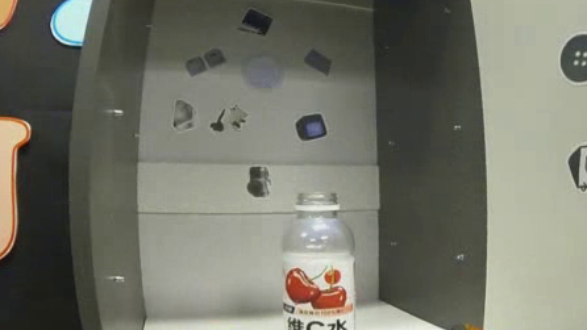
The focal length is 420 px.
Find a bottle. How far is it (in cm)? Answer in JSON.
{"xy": [320, 274], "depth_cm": 33.5}
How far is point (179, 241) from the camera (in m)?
0.56
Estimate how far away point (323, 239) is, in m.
0.35
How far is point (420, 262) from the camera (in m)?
0.54
